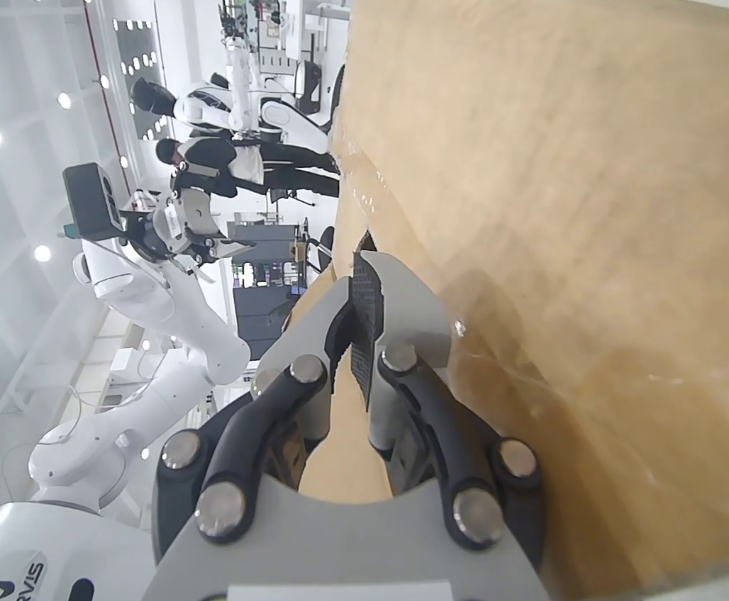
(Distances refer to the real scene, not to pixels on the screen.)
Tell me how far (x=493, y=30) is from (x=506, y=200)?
5.0 cm

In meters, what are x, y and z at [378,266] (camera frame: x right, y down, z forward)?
(0.003, -0.011, 0.112)

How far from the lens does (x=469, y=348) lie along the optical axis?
0.11m

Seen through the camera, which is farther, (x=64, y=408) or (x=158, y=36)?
(x=158, y=36)

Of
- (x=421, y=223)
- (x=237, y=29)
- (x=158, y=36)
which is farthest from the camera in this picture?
(x=158, y=36)

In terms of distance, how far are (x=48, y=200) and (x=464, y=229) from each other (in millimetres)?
6141

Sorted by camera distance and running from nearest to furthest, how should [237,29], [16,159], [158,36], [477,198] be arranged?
[477,198] → [237,29] → [16,159] → [158,36]

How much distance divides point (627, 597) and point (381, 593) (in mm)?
57

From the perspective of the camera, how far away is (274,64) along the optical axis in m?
3.84

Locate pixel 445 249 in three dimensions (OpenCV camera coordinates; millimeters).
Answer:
(28, -18, 124)

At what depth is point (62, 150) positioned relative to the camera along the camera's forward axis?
448.2cm

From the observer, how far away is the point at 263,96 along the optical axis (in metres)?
2.02

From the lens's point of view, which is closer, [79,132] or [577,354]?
[577,354]

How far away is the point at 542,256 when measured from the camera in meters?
0.09

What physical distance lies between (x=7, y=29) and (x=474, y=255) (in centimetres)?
634.2

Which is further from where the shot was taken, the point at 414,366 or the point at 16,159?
the point at 16,159

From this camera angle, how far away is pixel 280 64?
3875 millimetres

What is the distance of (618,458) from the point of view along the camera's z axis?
69mm

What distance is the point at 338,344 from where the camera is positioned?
104 millimetres

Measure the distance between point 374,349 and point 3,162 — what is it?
565.4 cm

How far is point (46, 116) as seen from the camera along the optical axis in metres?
4.14

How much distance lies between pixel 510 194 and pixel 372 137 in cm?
11.1

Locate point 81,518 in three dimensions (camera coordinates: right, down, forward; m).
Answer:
(-0.344, 0.266, 0.392)
